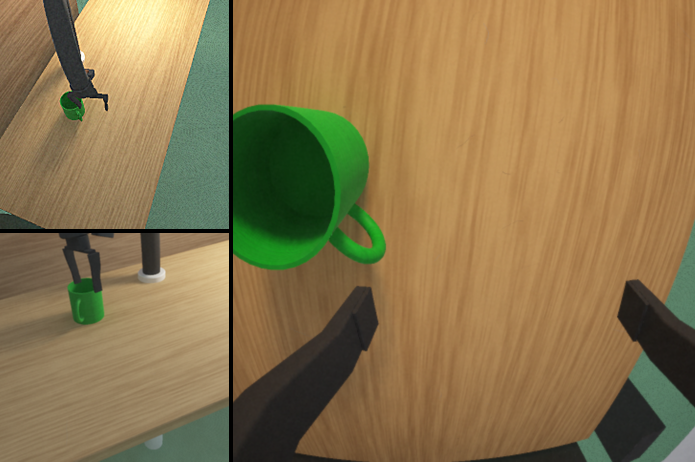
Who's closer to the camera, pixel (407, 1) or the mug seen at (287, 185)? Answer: pixel (407, 1)
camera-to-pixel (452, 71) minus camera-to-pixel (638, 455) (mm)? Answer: -860 mm
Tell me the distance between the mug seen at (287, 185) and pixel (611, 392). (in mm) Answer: 526 mm
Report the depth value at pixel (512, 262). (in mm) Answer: 277 mm
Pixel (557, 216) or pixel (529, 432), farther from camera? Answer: pixel (529, 432)
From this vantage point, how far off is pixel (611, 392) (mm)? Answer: 398 mm
